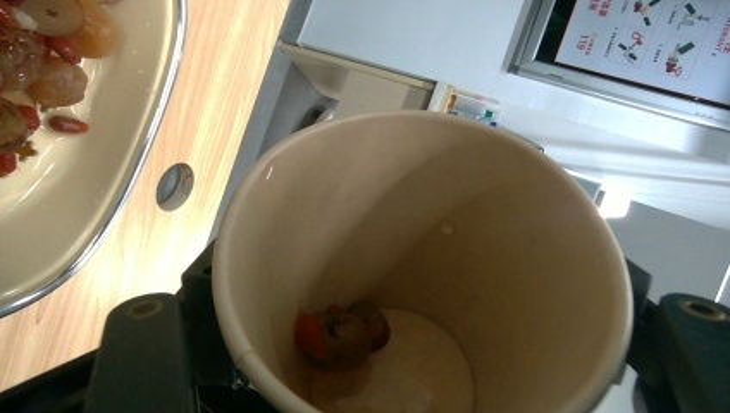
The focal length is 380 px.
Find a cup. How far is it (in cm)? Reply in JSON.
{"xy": [481, 214], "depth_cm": 10.7}
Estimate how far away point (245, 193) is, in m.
0.08
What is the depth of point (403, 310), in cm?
15.2
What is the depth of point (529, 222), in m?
0.09
